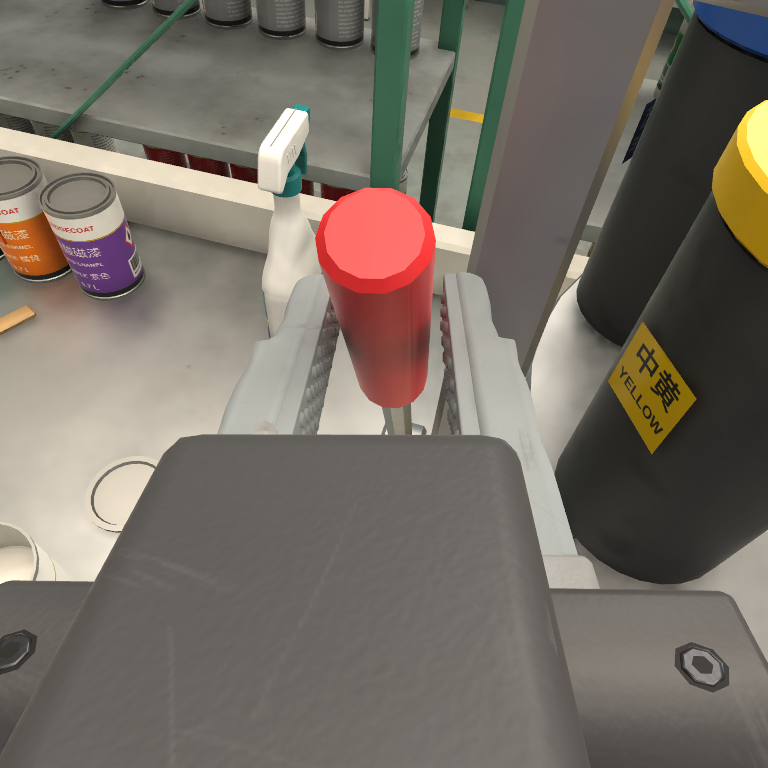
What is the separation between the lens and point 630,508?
28.4cm

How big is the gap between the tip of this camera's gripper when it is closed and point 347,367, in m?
0.565

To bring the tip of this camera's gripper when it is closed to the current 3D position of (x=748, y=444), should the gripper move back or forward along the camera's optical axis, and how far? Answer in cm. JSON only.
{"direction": "forward", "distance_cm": 5.1}

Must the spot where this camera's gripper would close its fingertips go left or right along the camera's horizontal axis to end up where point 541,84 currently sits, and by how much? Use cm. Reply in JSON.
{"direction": "right", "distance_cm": 3.5}

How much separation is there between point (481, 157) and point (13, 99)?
69.1 centimetres

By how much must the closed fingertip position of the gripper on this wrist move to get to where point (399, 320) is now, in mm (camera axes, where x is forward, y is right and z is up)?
(-45, 1, -10)

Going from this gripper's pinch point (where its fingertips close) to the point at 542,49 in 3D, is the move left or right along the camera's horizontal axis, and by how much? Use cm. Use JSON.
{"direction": "right", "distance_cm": 3.4}

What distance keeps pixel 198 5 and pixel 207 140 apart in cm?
43.2

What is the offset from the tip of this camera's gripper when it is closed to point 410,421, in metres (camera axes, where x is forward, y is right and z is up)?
(0.082, 0.009, -0.039)

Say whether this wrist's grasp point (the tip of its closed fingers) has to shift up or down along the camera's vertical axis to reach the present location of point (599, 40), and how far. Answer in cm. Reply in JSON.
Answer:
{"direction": "up", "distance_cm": 5.1}

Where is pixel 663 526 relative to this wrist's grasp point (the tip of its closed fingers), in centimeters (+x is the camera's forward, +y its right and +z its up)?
(10.9, 13.0, -9.1)

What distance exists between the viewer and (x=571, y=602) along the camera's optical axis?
6.2cm

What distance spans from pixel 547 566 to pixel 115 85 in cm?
104.8

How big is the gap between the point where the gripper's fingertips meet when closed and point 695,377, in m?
0.128

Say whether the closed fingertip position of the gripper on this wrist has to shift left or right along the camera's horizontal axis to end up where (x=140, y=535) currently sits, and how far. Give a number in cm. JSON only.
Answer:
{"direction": "left", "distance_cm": 1.9}

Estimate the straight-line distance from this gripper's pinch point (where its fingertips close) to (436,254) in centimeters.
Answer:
61.1

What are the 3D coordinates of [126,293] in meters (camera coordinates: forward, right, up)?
(0.781, -0.342, 0.120)

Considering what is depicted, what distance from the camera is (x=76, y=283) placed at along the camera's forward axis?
0.793 meters

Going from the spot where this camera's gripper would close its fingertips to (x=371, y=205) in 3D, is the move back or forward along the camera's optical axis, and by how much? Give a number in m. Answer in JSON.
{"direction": "back", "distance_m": 0.057}

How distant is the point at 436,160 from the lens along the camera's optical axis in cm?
120.2
